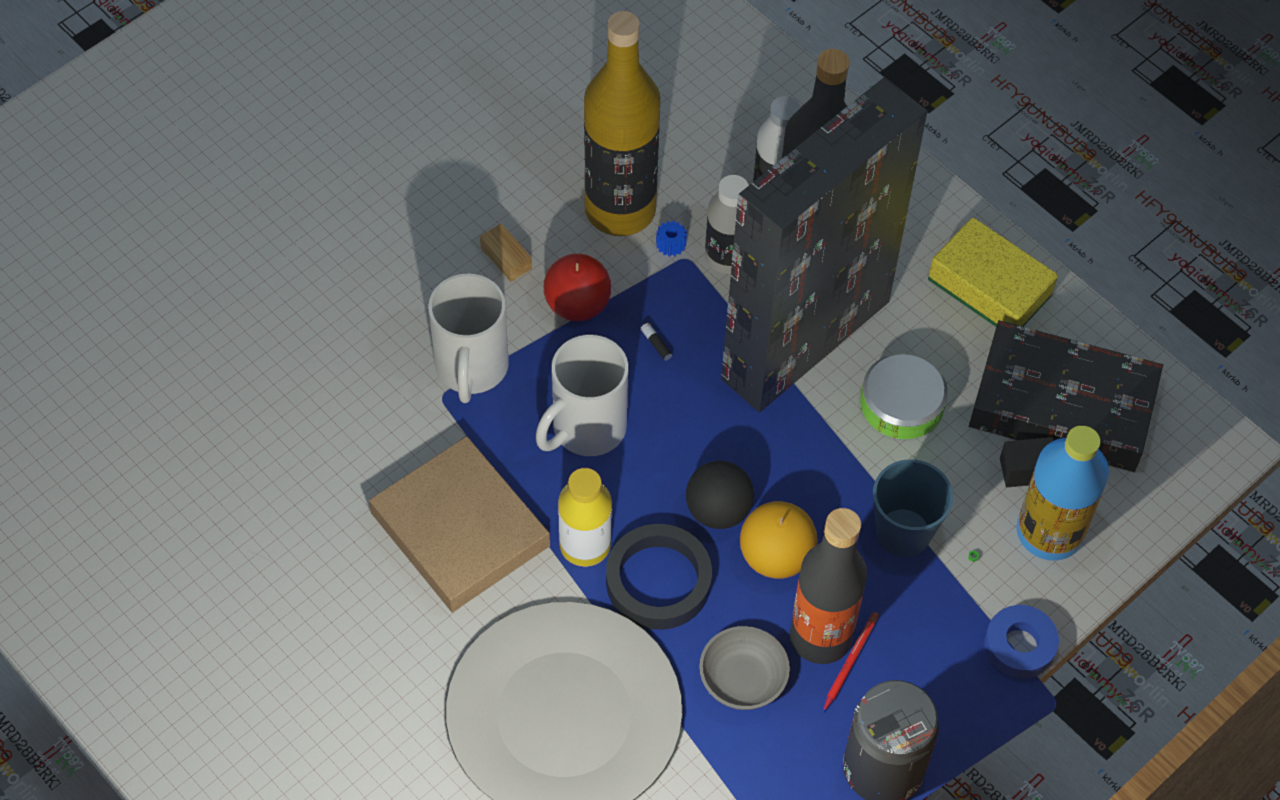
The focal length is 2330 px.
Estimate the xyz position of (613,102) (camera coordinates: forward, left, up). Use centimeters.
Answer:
(227.8, 2.6, 29.1)

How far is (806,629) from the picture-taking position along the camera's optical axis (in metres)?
2.16

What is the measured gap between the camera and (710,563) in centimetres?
223.3

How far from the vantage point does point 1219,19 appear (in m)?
3.40

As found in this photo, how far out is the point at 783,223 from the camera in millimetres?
2070

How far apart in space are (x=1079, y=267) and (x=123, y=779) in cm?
158.4

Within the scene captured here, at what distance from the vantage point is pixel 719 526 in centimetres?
224.6

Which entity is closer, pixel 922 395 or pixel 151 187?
pixel 922 395

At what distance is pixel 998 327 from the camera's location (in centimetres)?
235.6

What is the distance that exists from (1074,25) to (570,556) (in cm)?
151.1

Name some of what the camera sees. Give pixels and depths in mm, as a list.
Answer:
- can [903, 396]: 2319 mm
- sponge [992, 275]: 2389 mm

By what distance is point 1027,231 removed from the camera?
320.5 centimetres

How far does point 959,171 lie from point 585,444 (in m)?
1.14

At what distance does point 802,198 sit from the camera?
2.08m

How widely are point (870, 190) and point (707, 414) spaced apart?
31.3cm

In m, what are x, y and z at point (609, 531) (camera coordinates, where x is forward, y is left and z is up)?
(2.228, 0.029, -0.126)

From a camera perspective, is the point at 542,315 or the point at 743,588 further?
the point at 542,315

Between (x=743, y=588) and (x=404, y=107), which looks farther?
(x=404, y=107)
